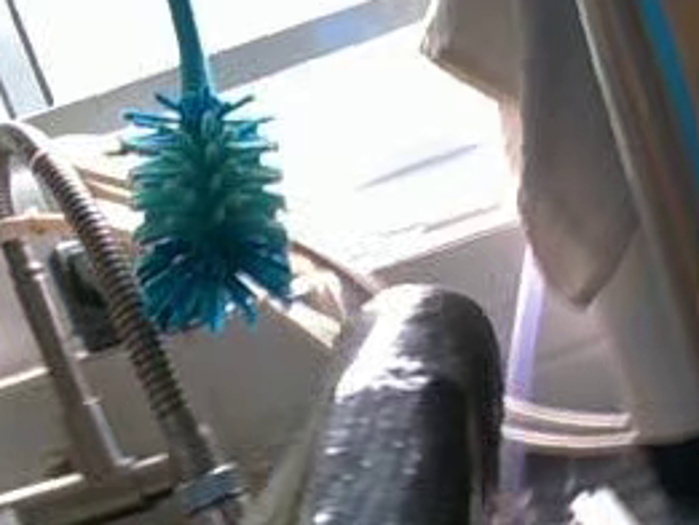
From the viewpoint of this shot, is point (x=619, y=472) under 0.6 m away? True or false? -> true
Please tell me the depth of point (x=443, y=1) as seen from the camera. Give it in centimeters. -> about 42.3 cm
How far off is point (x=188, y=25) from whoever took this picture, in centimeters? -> about 43.8 cm
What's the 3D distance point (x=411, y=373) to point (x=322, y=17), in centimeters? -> about 50.4 cm
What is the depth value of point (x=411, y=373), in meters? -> about 0.074 m
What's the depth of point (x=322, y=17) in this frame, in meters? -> about 0.561 m
